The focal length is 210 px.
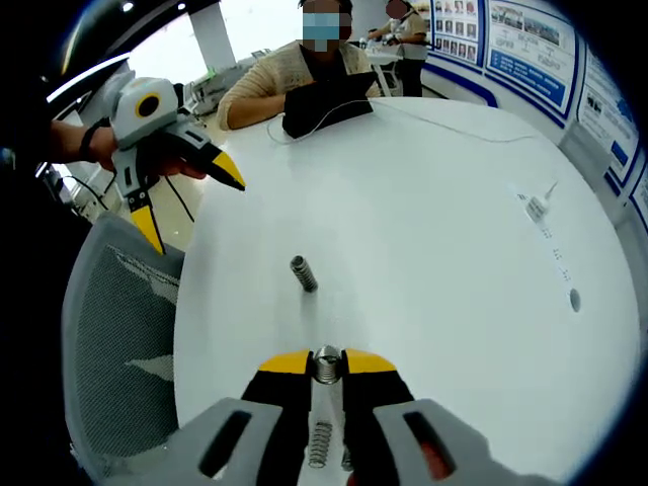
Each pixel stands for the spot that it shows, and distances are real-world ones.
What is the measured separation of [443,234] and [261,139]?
447 millimetres

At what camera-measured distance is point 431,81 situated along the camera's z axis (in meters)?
2.283

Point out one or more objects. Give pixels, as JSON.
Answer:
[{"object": "mesh chair", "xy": [122, 334]}, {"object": "loose spring", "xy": [321, 442]}, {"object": "small spring", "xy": [324, 365]}]

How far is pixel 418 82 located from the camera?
5.255 ft

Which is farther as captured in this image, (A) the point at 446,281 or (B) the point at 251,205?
(B) the point at 251,205

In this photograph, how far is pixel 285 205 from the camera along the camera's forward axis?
308 mm

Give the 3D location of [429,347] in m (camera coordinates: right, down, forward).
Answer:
(0.102, 0.097, 0.181)

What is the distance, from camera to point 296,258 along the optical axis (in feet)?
0.612

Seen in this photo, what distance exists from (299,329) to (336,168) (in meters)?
0.259

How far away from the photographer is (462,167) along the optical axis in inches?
12.31

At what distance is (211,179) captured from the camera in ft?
1.267

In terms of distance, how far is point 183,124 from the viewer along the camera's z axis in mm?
168

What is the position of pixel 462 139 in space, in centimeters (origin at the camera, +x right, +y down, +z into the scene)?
(30.6, -25.6, 36.7)

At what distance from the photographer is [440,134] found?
1.248 ft

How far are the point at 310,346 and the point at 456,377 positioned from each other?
0.509 ft

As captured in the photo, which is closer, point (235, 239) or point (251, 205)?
point (235, 239)

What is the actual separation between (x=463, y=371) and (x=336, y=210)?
9.99 inches
